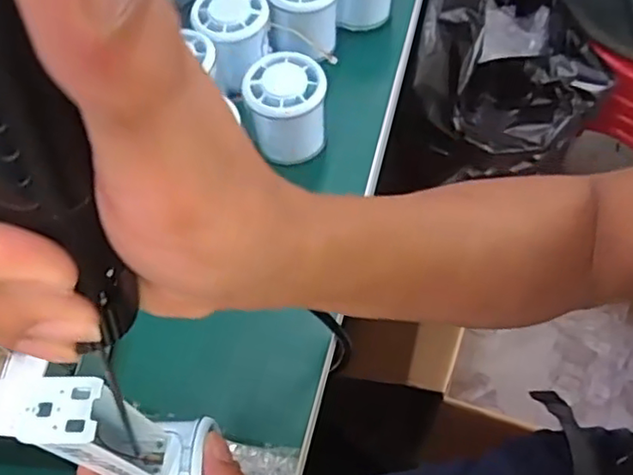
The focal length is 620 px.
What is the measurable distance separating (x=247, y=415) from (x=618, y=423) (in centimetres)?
92.3

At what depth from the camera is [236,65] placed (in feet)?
1.59

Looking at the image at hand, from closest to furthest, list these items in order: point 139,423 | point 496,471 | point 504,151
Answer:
point 139,423 < point 496,471 < point 504,151

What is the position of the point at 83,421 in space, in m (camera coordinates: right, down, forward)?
(-0.090, 0.072, 0.231)

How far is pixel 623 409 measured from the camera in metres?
1.06

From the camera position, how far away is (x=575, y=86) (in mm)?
719

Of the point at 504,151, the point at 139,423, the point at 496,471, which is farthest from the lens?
the point at 504,151

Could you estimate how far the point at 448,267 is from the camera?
255 millimetres

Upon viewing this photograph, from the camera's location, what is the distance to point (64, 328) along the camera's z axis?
151mm

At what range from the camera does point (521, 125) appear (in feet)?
2.36

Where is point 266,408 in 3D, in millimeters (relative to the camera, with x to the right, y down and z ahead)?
(-32, 112, 390)

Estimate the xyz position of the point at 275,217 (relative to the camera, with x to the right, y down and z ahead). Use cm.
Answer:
(-1.2, -0.4, 17.7)

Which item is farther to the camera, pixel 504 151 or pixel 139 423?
pixel 504 151

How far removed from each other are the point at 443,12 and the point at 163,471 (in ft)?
1.78

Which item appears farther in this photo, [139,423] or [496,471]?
[496,471]

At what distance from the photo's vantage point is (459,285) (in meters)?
0.27

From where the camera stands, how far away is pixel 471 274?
10.51 inches

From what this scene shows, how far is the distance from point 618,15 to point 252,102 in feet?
2.02

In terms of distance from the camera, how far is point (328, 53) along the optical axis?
20.11 inches

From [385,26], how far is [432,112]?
0.516 ft

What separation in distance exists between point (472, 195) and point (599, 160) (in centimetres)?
127.6

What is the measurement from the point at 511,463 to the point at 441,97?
0.39m
